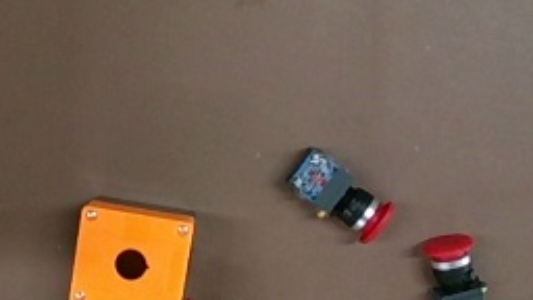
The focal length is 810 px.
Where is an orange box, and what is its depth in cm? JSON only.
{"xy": [130, 259], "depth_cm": 55.9}
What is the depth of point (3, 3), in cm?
58.4
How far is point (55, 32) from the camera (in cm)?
58.8
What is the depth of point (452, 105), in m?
0.60
